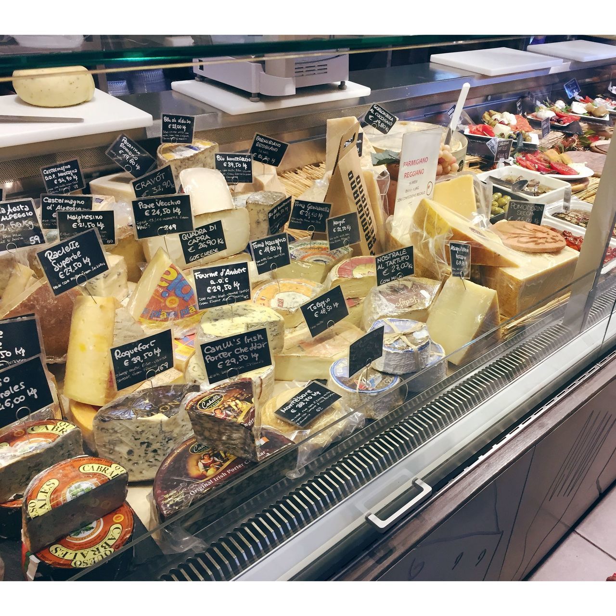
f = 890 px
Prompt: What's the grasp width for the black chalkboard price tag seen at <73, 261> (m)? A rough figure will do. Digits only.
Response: 0.1

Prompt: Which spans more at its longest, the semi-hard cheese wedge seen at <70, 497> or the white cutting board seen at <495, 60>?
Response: white cutting board

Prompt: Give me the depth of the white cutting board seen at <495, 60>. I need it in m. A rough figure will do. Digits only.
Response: 3.0

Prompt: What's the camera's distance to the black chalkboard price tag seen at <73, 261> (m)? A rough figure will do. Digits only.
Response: 1.4

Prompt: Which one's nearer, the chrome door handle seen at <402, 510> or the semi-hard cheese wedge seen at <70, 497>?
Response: semi-hard cheese wedge

